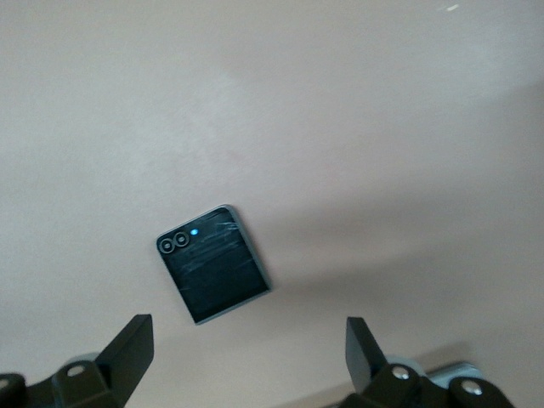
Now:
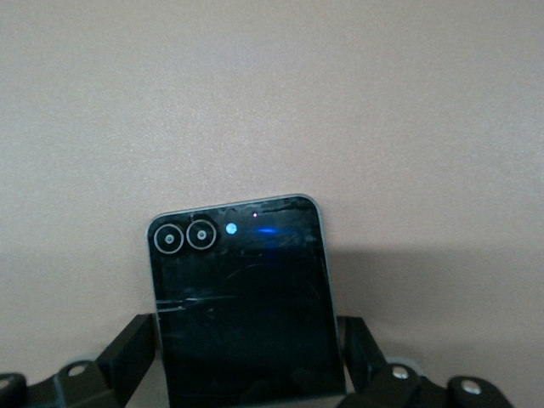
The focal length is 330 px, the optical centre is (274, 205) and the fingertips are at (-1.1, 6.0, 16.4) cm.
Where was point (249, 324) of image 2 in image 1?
[218, 275]
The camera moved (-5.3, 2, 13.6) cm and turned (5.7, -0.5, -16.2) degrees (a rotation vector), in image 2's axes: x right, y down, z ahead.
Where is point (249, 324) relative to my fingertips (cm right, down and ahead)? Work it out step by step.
In image 1: (218, 275)
Lens distortion: small
Corrected for the turn = (218, 275) rotated by (-5.7, 0.5, 16.2) degrees = (197, 291)
Disparity in x = 197 − 249 = -52 px
Pixels from centre = 197 − 274 = -77 px
Depth = (focal length × move right − pixels from centre × move ahead) / disparity = (330 × (-5.3) − (-77) × 13.6) / (-52) = (-1749 − (-1047.2)) / (-52) = -701.8 / (-52) = 13.5 cm
Right of the camera = (x − centre x) × depth / focal length = (249 − 274) × 13.5 / 330 = -1.0 cm
Down from the camera = (y − centre y) × depth / focal length = (324 − 205) × 13.5 / 330 = 4.9 cm
Offset = (right, down, depth) − fingertips = (-1.0, 4.9, 13.5) − (-1.1, 6.0, 16.4) = (0.1, -1.1, -2.9) cm
Is that point where the fingertips would close? maybe
